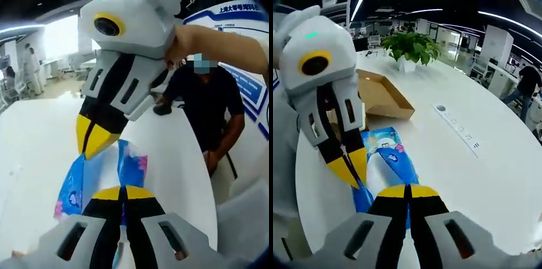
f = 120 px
nearer the camera, the spot at pixel x=60, y=80 or the soft blue packet located at x=130, y=164 = the soft blue packet located at x=130, y=164
nearer the camera, the spot at pixel x=138, y=164 or the spot at pixel x=48, y=146 = the spot at pixel x=138, y=164
nearer the camera, the spot at pixel x=156, y=54 or the spot at pixel x=176, y=205 = the spot at pixel x=156, y=54
estimated 3D distance, the spot at pixel x=48, y=146 to the soft blue packet located at x=130, y=164 = 316 mm
